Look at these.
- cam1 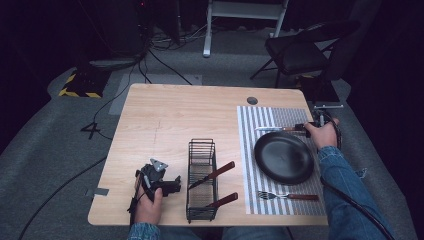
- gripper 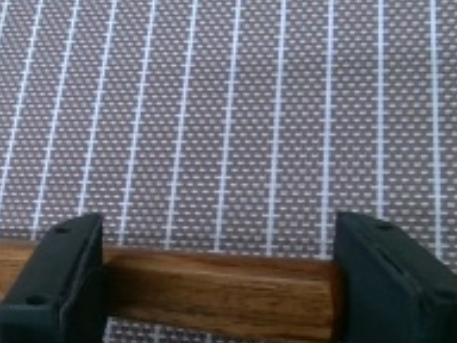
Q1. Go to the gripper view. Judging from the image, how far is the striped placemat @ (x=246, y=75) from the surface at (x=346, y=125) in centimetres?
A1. 3.0 cm

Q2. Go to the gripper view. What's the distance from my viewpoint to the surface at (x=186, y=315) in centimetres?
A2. 9.2 cm

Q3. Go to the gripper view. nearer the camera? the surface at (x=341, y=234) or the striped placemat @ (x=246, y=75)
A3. The surface at (x=341, y=234)

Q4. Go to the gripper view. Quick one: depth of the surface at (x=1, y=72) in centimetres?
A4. 15.8 cm

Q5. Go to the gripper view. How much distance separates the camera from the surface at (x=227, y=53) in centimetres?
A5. 14.9 cm

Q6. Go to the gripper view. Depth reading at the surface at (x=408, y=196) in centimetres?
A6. 12.8 cm

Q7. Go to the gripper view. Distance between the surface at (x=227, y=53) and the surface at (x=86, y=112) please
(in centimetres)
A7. 4.3 cm

